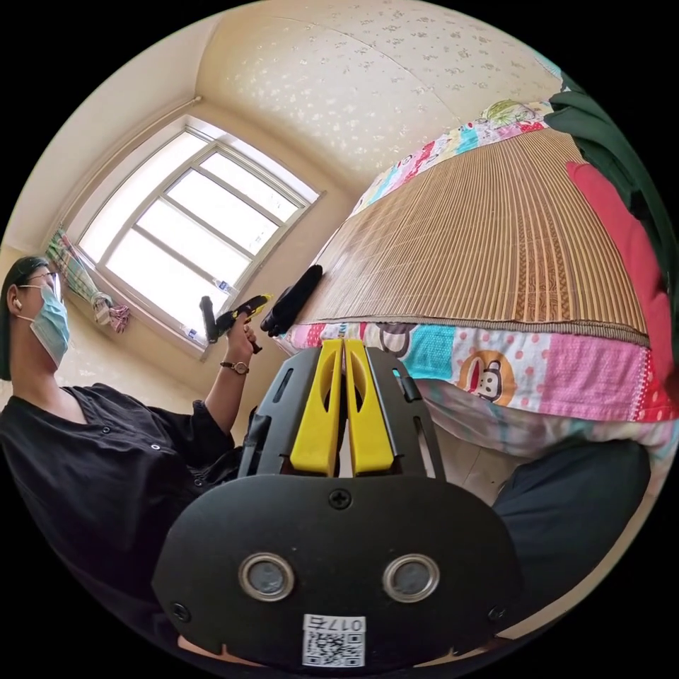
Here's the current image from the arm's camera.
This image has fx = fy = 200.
[request] How far is point (248, 255) from where the picture was taken (millimetres)?
[reply] Around 1480 mm.
[request] Quick one: depth of point (449, 388) (millimetres)?
[reply] I'd estimate 220 mm.
[request] Depth check: is point (484, 203) in front of point (433, 445) from the camera's point of view?
[reply] No
[request] Can you tell if point (407, 321) is more than 100 mm away from the camera?
[reply] Yes
[request] Tell me the distance between point (321, 255) and point (407, 321). I need it in millimetres.
[reply] roughly 983 mm
[request] I'd like the distance from the camera to point (436, 262). I need it in millimetres.
[reply] The camera is 293 mm from point (436, 262).
